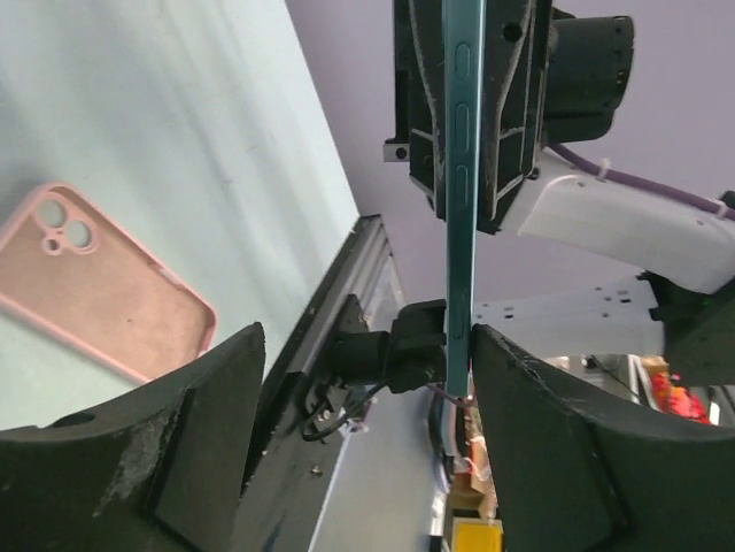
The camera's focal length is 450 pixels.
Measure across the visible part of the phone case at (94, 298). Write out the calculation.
Physical size ≈ 7.8 cm
Edge pixels: (61, 340), (139, 245)
Size in pixels = √((139 − 61)² + (340 − 245)²) = 123 px
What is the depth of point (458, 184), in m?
0.115
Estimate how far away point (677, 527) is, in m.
0.054
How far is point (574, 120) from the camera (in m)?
0.284
